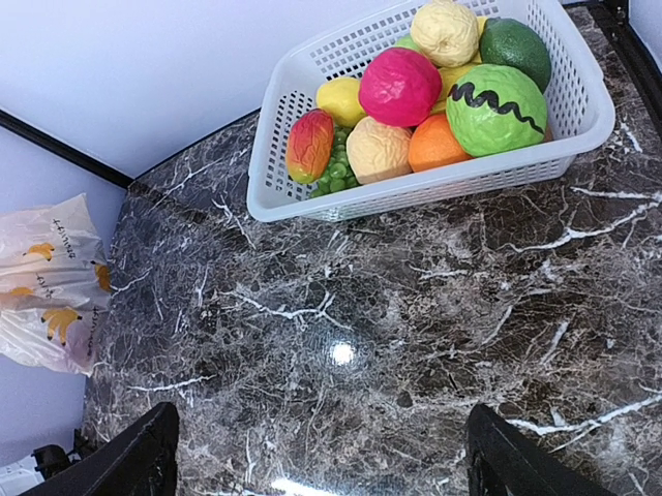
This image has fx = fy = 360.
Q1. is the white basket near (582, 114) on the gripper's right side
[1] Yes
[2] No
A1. [1] Yes

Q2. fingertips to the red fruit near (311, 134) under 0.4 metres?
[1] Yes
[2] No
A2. [1] Yes

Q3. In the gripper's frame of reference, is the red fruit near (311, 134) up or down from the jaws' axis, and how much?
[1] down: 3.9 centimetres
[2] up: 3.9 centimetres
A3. [2] up: 3.9 centimetres

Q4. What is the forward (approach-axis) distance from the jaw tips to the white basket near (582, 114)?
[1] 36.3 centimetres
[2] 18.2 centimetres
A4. [2] 18.2 centimetres

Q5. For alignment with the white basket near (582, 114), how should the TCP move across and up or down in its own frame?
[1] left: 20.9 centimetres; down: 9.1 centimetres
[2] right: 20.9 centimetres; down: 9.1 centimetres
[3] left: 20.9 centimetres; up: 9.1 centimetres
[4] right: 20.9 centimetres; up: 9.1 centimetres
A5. [4] right: 20.9 centimetres; up: 9.1 centimetres

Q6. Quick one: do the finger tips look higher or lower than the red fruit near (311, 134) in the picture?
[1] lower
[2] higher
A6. [1] lower

